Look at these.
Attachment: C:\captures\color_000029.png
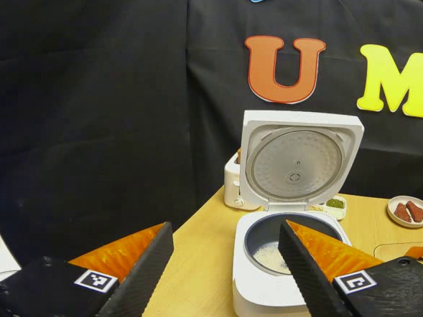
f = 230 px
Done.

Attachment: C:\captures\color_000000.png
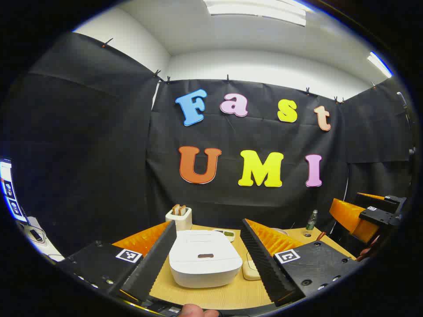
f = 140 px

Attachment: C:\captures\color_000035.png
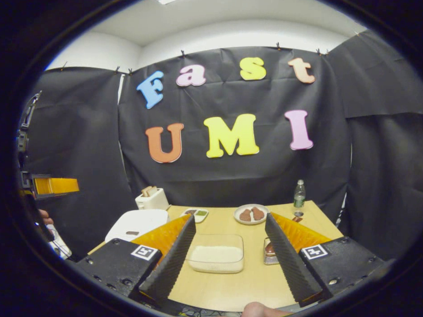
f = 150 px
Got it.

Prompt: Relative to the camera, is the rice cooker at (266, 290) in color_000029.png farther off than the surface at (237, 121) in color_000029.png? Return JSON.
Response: {"answer": false}

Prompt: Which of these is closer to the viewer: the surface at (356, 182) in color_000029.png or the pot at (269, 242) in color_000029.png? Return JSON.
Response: {"answer": "pot at (269, 242) in color_000029.png"}

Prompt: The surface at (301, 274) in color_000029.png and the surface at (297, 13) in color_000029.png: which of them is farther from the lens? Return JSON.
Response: {"answer": "surface at (297, 13) in color_000029.png"}

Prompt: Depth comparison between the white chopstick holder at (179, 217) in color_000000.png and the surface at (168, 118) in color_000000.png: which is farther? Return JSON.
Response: {"answer": "surface at (168, 118) in color_000000.png"}

